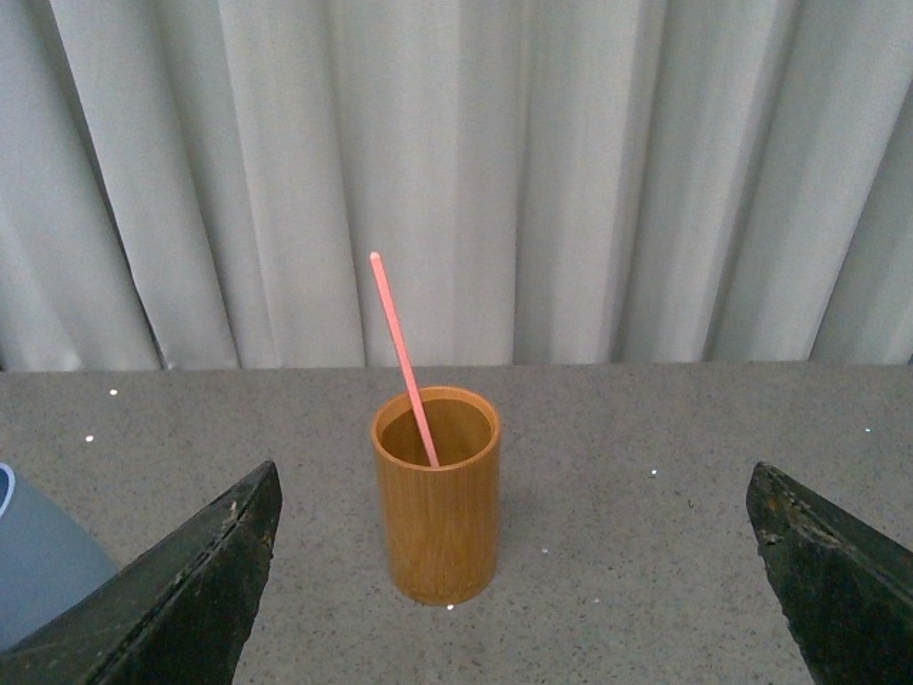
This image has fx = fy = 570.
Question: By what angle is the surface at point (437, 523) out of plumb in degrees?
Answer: 1 deg

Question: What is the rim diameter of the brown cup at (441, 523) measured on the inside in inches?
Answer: 3.0 inches

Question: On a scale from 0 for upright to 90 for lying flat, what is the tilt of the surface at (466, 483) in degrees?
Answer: 0 deg

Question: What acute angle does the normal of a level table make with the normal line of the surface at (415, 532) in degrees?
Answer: 89 deg

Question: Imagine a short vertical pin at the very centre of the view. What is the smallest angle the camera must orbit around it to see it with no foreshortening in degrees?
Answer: 31 deg

